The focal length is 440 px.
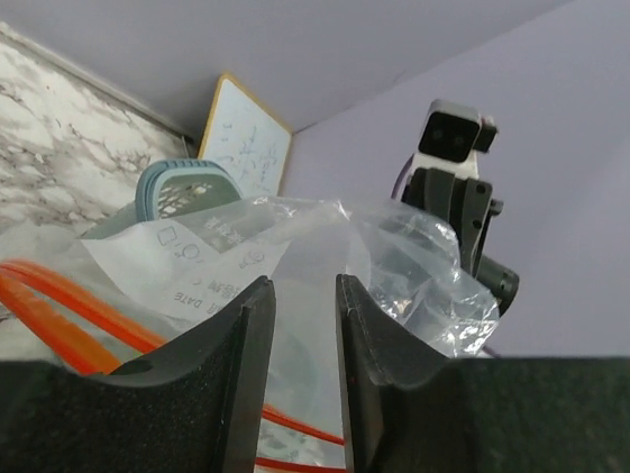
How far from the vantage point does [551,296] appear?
2.490ft

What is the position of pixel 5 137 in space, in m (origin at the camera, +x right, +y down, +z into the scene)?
(-0.325, -0.104, 0.463)

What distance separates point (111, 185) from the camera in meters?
0.591

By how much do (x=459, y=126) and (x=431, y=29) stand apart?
547mm

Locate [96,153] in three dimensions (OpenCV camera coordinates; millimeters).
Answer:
(-290, -110, 585)

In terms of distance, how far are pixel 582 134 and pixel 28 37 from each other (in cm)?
87.6

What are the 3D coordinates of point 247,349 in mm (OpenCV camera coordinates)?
(-14, 24, 95)

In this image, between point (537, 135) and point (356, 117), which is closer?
point (537, 135)

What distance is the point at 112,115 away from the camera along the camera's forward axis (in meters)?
0.651

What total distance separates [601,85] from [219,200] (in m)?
0.716

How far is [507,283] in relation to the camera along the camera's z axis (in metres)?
0.405

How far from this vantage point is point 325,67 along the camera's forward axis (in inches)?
32.21

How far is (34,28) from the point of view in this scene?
1.827 feet

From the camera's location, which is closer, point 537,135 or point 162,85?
point 162,85

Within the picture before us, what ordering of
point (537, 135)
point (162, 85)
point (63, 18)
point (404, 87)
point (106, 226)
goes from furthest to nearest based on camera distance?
point (404, 87), point (537, 135), point (162, 85), point (63, 18), point (106, 226)

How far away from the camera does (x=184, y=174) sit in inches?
16.52

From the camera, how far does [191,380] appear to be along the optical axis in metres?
0.066

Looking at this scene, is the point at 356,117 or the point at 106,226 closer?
the point at 106,226

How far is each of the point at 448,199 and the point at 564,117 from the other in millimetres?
613

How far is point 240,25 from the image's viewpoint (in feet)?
2.156

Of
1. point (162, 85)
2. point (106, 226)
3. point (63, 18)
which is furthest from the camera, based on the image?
point (162, 85)

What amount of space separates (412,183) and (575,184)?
570 mm

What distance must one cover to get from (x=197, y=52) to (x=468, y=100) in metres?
0.521
